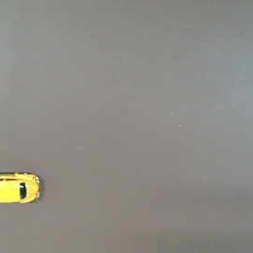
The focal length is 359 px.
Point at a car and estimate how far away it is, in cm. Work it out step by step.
Location: (3, 187)
Opposite edges: (4, 173), (4, 203)
Apparent span = 203 - 173 = 30 px
Physical span ~ 4.6 cm
Depth = focal length * physical span / apparent span = 359 * 4.6 / 30 = 55.0 cm
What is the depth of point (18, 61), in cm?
52.3
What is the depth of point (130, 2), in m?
0.51
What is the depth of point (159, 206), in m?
0.57
